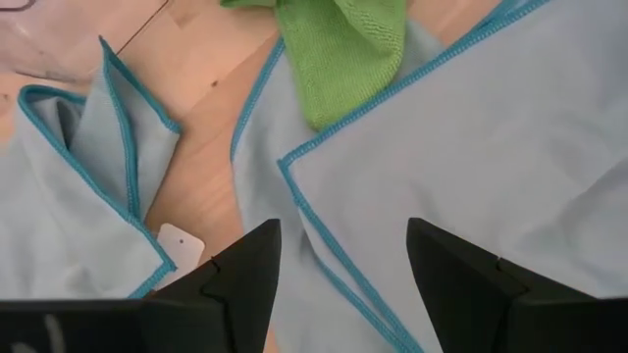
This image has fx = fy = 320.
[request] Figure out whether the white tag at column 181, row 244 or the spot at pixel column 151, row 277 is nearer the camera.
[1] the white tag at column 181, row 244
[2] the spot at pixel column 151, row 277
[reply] 2
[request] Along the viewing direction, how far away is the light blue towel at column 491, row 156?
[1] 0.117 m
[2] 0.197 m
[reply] 2
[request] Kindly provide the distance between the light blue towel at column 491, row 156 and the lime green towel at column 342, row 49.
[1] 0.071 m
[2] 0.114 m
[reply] 2
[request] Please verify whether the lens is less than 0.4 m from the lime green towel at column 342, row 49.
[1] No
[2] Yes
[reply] 2
